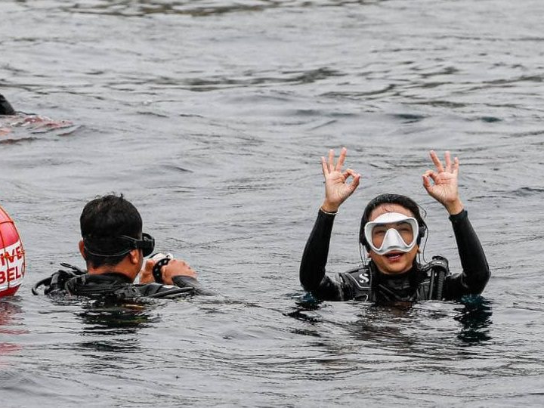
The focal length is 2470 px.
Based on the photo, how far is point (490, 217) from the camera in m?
24.3

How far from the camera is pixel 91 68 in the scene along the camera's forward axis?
44.1 m

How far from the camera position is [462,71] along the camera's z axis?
41758 mm

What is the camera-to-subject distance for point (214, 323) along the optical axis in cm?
1511

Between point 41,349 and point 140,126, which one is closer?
point 41,349

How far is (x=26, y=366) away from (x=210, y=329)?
98.0 inches

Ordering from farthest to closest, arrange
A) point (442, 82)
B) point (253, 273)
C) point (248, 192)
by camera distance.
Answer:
1. point (442, 82)
2. point (248, 192)
3. point (253, 273)

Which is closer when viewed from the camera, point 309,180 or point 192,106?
point 309,180

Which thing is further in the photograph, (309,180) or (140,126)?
(140,126)

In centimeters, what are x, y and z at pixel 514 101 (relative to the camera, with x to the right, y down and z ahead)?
(358, -151, 3644)

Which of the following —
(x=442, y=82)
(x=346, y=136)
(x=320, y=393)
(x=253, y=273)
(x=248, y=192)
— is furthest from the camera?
(x=442, y=82)

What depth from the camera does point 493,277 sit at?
66.6ft

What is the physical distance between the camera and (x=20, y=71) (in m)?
43.2

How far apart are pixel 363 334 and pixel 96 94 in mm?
23702

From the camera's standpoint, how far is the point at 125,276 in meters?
15.4

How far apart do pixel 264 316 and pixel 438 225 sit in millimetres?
8038

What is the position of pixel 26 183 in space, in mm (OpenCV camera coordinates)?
(-2665, -218, 26849)

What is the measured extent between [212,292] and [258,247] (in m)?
6.15

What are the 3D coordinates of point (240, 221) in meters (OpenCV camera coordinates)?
(-0.31, 0.17, 24.11)

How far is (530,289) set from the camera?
765 inches

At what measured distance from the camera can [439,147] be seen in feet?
102

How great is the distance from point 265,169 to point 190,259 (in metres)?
6.99

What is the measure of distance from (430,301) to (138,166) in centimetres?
1226
